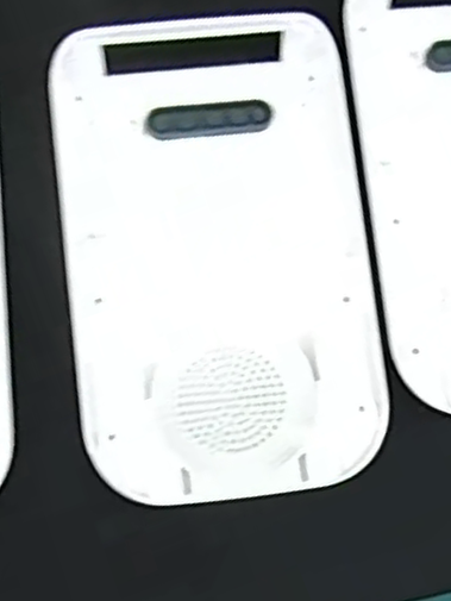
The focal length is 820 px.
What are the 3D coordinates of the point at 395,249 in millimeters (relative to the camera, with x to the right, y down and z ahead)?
(57, -17, 277)

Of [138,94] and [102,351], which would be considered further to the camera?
[138,94]

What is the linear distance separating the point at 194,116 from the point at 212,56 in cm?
2.2

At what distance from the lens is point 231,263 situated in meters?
0.278

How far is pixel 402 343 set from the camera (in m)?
0.268

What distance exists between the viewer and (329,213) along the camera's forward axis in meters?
0.278

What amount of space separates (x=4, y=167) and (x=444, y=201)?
0.491ft

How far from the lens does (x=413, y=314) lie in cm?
27.2

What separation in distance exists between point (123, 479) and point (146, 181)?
101mm

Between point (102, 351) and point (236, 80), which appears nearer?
point (102, 351)

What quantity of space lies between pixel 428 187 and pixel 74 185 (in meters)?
0.122

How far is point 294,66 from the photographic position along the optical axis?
295 mm

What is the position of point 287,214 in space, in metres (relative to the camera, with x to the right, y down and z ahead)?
(0.021, -0.029, 0.281)

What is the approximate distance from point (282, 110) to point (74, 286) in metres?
0.095

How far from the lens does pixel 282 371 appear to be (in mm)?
276

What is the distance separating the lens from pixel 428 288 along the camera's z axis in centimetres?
27.6

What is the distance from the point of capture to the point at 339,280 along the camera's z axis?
273 millimetres

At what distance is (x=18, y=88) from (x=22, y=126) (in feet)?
0.042

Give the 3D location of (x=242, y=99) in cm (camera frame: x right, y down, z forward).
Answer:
(0.6, -7.0, 29.5)

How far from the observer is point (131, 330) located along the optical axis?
268 millimetres
